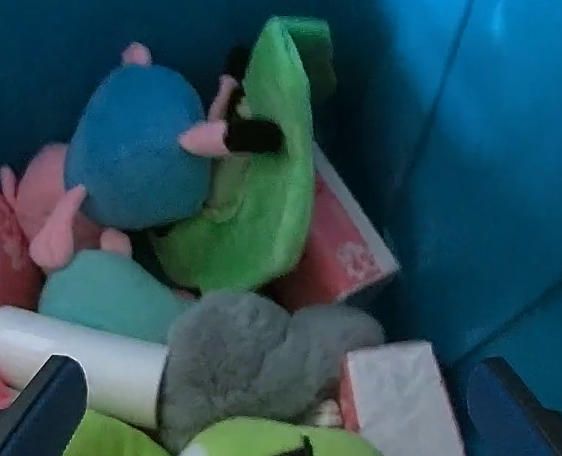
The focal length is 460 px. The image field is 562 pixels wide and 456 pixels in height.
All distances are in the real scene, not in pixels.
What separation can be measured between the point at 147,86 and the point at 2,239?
16.8 centimetres

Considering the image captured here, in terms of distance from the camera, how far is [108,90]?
32.5cm

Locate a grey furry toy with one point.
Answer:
(250, 357)

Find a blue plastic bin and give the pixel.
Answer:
(550, 104)

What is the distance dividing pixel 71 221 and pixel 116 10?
165 millimetres

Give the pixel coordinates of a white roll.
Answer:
[117, 366]

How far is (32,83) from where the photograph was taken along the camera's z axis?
0.337 m

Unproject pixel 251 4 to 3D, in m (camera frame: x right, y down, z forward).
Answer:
(-0.024, -0.183, 0.349)

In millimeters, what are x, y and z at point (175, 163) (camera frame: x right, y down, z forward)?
(-73, -44, 314)

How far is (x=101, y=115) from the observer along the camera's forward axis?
0.317 metres

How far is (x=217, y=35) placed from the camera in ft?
1.195

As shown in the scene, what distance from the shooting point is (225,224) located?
330mm

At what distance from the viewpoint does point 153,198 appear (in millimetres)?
319

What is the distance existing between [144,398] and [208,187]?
0.513ft

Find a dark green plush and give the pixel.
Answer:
(265, 193)

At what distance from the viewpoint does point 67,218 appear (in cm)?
31.2

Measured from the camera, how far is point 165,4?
32.6 cm

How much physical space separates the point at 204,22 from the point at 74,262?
214 millimetres
